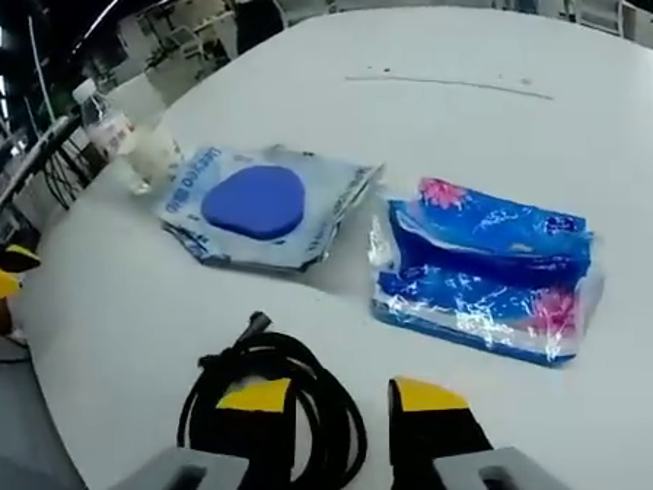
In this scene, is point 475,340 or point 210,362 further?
point 210,362

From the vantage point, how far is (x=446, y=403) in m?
0.085

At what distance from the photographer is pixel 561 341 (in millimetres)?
128

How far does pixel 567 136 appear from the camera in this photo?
0.221 m

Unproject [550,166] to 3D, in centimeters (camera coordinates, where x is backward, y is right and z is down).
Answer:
(-20.5, 18.9, -6.6)

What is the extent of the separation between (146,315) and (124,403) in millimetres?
78

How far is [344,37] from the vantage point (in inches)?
22.76

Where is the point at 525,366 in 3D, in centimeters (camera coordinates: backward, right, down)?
(-13.0, 10.5, 6.5)

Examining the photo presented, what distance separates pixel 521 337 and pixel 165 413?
0.227 m

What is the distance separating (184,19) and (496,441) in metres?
5.517

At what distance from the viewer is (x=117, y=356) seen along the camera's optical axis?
0.206 meters

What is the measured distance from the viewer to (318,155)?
0.273 metres

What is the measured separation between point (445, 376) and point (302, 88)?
422mm

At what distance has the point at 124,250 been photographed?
29.5 cm

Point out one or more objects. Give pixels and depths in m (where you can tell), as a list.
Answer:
- blue plastic tissue pack [486,270]: 0.158 m
- black coiled cable [337,430]
- blue disc [258,203]: 0.252 m

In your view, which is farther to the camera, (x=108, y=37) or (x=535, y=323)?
(x=108, y=37)

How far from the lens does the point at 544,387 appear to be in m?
0.119

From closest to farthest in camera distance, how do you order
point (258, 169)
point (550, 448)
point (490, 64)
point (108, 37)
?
point (550, 448), point (258, 169), point (490, 64), point (108, 37)
